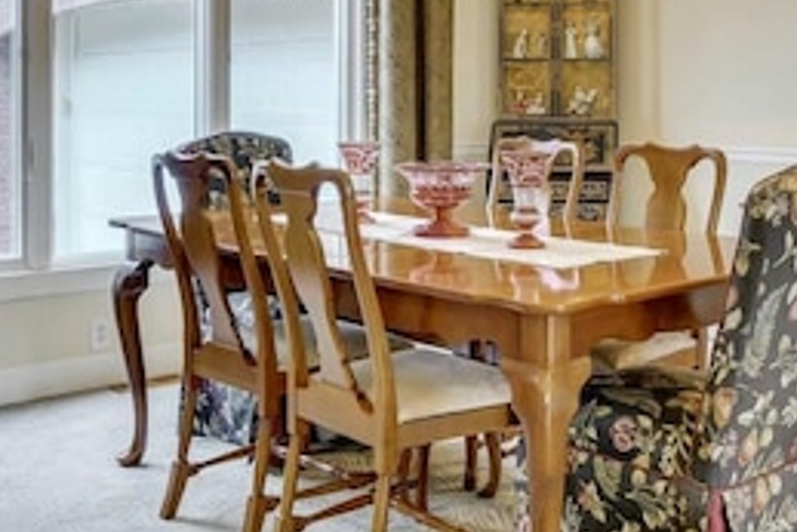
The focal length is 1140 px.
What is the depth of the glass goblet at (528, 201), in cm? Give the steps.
Endpoints: (528, 140), (540, 246)
Physical size ≈ 26.7 cm
Apparent size = √((540 - 528)² + (246 - 140)²) = 107 px
Depth = focal length · physical size / apparent size = 1140 · 26.7 / 107 = 284.5 cm
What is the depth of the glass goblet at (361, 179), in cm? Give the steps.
Endpoints: (364, 140), (364, 222)
Physical size ≈ 23.8 cm
Apparent size = 222 - 140 = 82 px
Depth = focal length · physical size / apparent size = 1140 · 23.8 / 82 = 330.9 cm
